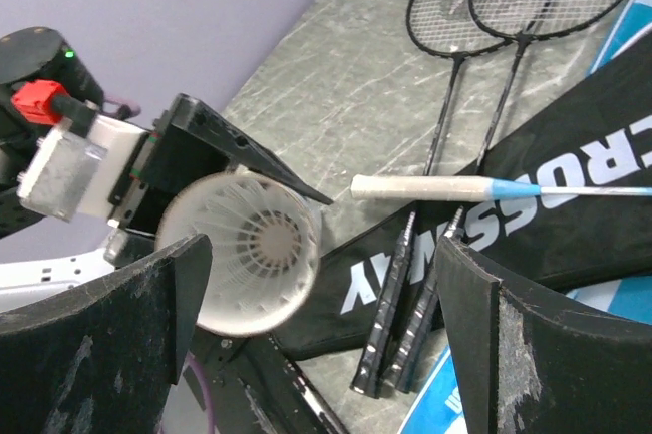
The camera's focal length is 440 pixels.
If you reflected this image in a mirror held along its bottom edge, would the reflection show the white feather shuttlecock near (x=262, y=244) to the left or right of the light-blue racket near (x=508, y=190)?
1) left 2) right
1) left
To keep a napkin apart from the light-blue racket near (x=508, y=190), which side of the photo, left or right, should it be placed on?
1) left 2) right
1) left
To make 'the light-blue racket near (x=508, y=190) is ___ the camera than the white feather shuttlecock near (x=262, y=244)' true, which would you put in the blank, closer to or farther from?
1) closer to 2) farther from
2) farther from
Would a student be correct in claiming the camera is closer to the white feather shuttlecock near (x=262, y=244) than to the light-blue racket near (x=508, y=190)?
1) yes 2) no
1) yes
